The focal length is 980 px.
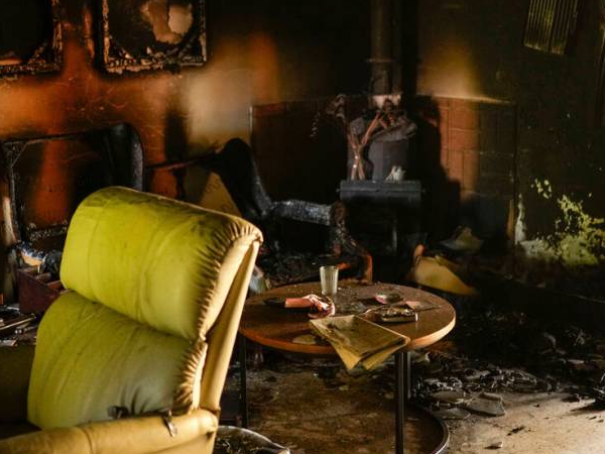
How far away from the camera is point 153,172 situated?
19.5 ft

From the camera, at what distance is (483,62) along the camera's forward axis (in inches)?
248

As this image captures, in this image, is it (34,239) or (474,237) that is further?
(474,237)

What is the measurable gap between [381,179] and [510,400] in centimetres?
202

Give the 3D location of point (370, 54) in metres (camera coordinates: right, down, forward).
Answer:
(0.45, -1.13, 6.45)

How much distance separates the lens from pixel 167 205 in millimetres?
3106

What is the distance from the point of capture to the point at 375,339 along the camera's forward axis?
3760mm

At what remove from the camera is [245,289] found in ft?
9.79

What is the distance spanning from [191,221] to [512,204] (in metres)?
3.76

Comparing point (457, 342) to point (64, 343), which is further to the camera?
point (457, 342)

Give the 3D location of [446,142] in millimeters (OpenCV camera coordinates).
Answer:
(962, -565, 6592)

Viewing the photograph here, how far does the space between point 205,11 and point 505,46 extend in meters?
1.90

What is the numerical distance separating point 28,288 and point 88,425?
1.92m

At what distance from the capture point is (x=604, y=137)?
5.72m

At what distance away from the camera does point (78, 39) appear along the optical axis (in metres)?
5.61

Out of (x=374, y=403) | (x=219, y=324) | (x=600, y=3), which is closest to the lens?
(x=219, y=324)

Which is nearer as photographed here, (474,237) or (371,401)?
(371,401)

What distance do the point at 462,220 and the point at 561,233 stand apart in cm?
77

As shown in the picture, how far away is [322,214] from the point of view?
570 centimetres

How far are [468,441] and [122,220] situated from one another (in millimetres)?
1957

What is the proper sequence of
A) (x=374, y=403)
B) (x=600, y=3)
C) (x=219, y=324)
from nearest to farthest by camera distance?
(x=219, y=324), (x=374, y=403), (x=600, y=3)

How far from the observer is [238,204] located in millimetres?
6015

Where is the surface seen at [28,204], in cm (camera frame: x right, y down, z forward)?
(-154, -13, 546)
